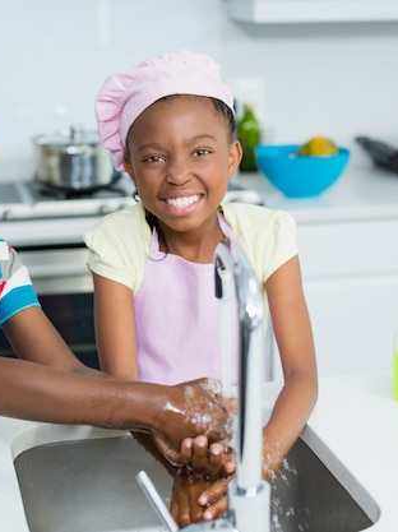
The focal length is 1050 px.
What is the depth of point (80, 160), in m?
2.652
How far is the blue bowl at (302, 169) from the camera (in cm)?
266.6
